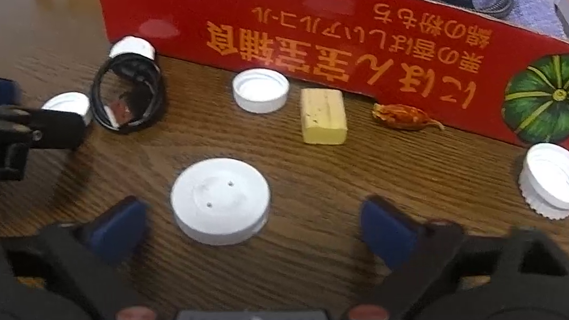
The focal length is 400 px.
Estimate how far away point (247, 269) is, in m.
0.143
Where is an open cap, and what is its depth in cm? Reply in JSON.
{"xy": [260, 91], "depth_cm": 21.5}
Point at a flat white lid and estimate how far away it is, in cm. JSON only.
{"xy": [220, 200], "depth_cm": 15.8}
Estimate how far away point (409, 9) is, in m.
0.173
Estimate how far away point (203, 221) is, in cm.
15.0
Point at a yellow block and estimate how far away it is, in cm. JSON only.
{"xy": [323, 116], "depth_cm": 19.5}
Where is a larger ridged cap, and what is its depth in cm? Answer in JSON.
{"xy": [554, 180], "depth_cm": 15.0}
